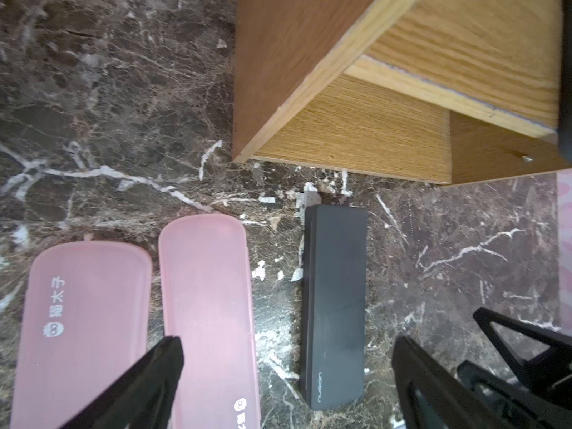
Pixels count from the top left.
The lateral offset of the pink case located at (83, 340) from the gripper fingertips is 14.5 cm left.
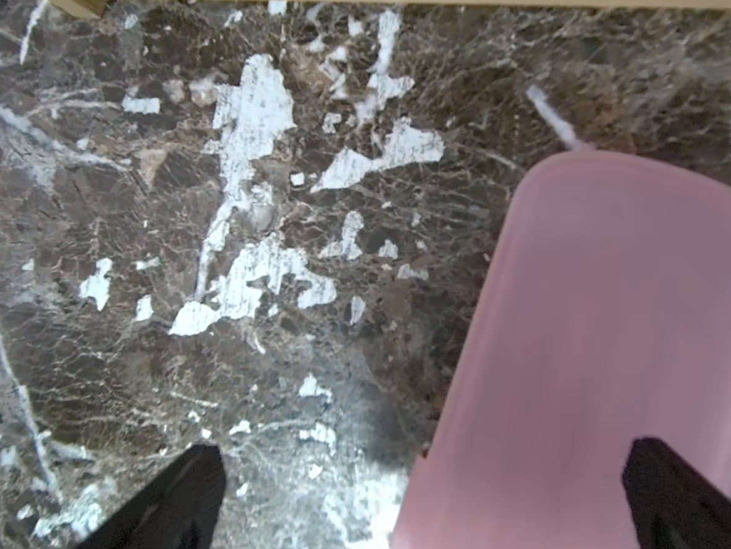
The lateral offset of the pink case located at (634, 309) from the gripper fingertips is 6.6 cm right.
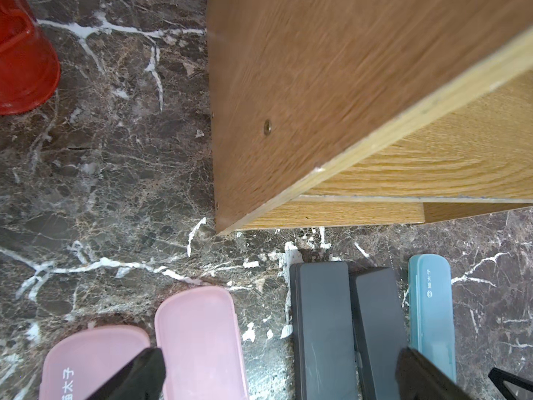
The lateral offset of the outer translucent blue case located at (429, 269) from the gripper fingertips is 22.7 cm right.
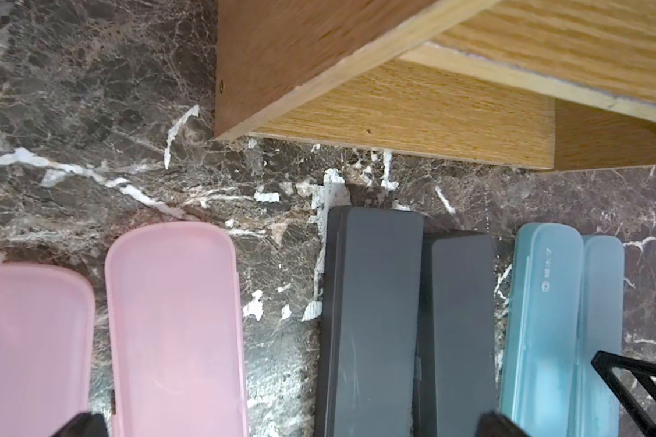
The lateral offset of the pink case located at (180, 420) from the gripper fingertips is 6.3 cm left.
